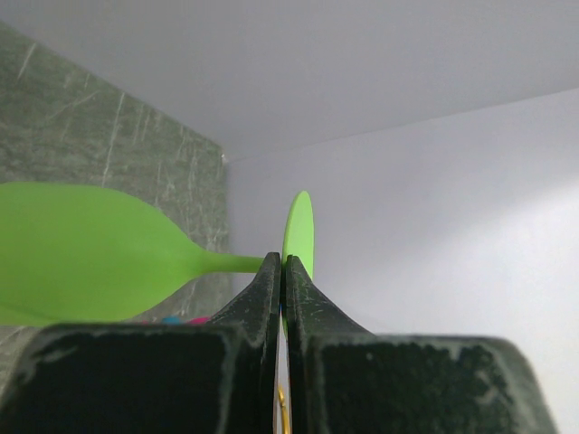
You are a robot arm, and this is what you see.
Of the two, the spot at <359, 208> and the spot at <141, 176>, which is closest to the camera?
spot at <141, 176>

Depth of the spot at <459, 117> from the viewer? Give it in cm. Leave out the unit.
76.0

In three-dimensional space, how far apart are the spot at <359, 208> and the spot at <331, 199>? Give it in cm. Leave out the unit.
7.0

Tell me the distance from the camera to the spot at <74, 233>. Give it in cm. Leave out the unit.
16.6

